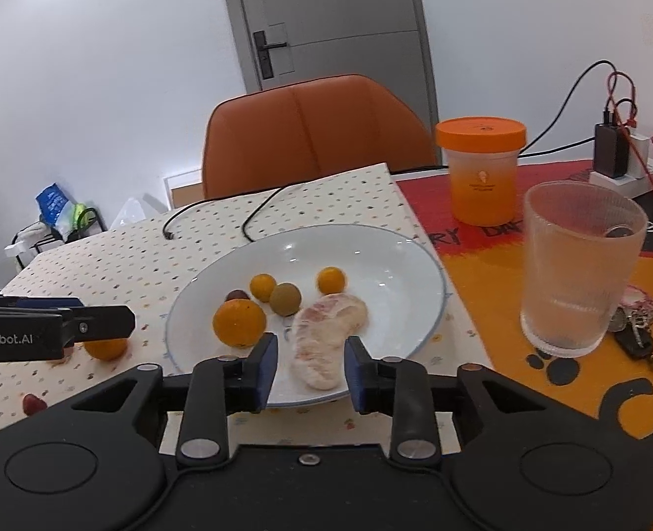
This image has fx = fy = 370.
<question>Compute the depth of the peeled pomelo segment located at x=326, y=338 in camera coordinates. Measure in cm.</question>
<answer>About 25.0 cm.</answer>
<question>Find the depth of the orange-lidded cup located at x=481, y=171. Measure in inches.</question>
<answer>About 13.8 in.</answer>
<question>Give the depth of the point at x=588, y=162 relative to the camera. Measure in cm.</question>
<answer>About 50.1 cm.</answer>
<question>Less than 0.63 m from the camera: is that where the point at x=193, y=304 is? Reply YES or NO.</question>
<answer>YES.</answer>
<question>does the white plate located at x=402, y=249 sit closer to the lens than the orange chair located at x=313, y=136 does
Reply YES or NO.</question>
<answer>YES.</answer>
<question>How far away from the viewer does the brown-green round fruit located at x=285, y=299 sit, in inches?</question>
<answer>About 11.6 in.</answer>
